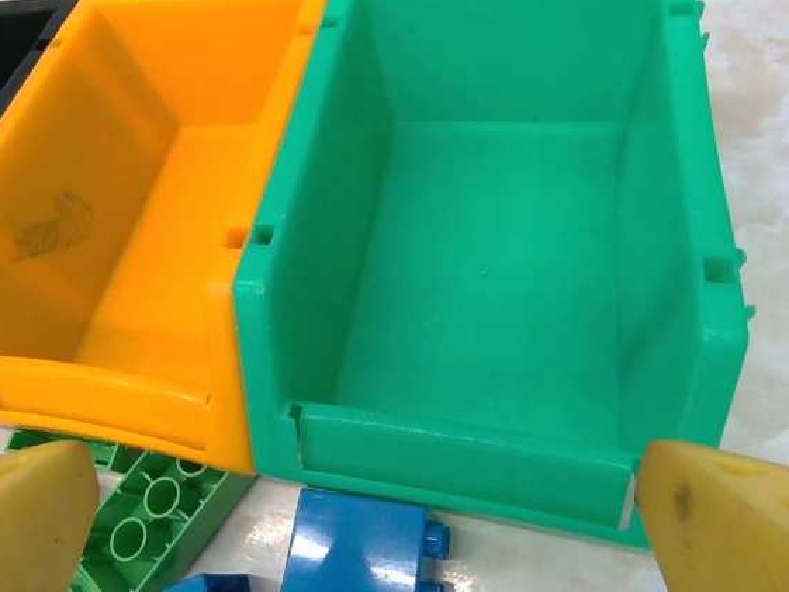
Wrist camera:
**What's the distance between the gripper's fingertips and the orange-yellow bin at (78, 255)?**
19.5 cm

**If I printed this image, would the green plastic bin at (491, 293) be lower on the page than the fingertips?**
no

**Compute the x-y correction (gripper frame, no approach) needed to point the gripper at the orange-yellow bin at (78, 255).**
12.4 cm left / 2.9 cm down

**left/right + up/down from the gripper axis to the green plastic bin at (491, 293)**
4.9 cm right / 3.2 cm down

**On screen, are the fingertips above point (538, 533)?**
yes

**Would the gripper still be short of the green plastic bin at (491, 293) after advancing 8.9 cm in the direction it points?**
yes

